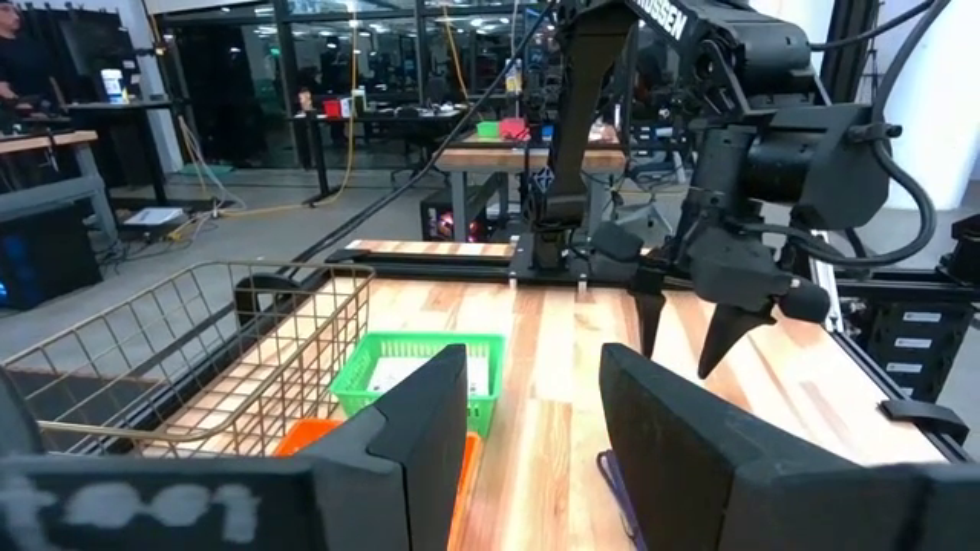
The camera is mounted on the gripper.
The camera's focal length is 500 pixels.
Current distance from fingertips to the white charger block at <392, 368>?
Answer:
Approximately 0.423 metres
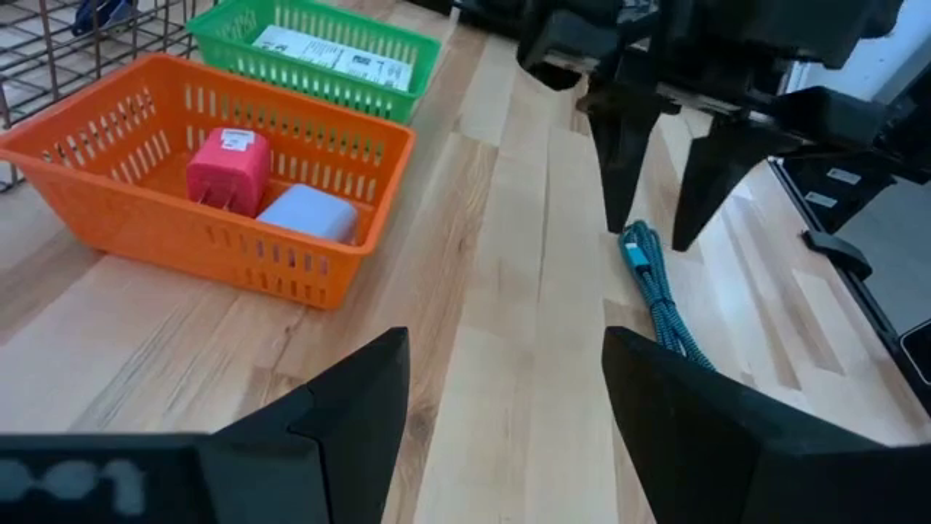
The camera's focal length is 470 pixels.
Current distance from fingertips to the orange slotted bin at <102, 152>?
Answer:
Approximately 0.238 metres
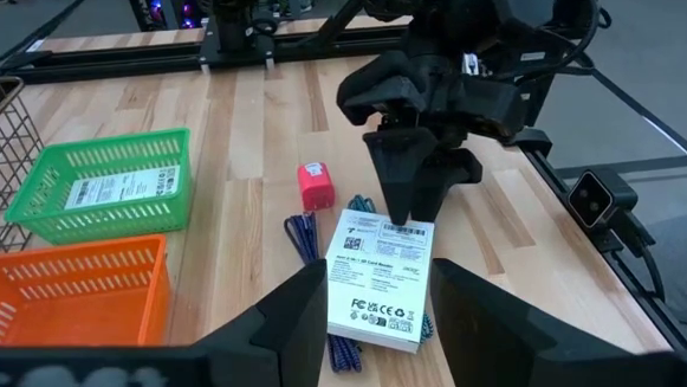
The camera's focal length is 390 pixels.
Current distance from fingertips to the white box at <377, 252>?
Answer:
Approximately 0.208 metres
